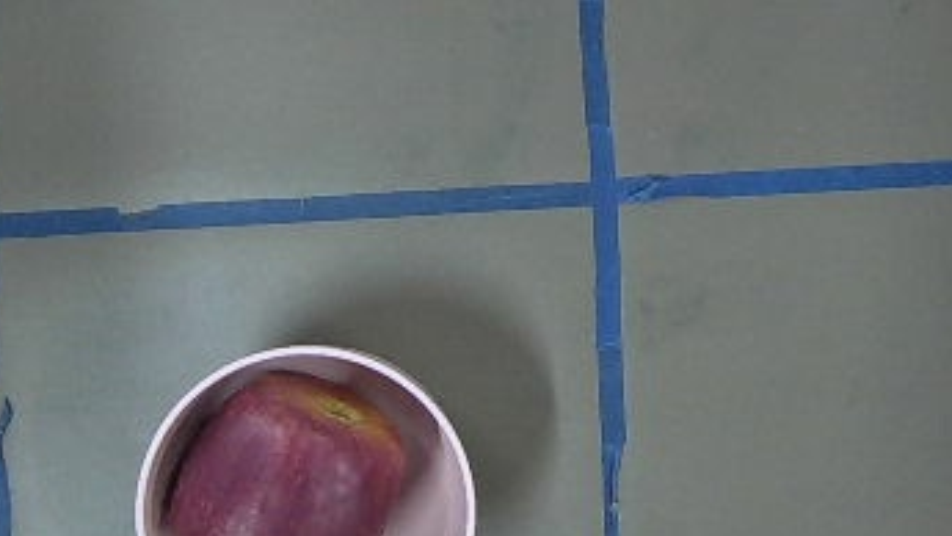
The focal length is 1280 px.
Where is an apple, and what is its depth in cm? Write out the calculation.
Position in the image: (285, 484)
Edge pixels: (189, 446), (386, 525)
Span in the image = sqrt((386 - 189)**2 + (525 - 446)**2) = 212 px
Real span ~ 7.8 cm
Depth = focal length * real span / span in the image = 1280 * 7.8 / 212 = 47.1 cm
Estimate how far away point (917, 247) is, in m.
0.51
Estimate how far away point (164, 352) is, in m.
0.51
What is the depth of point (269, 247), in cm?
50.6
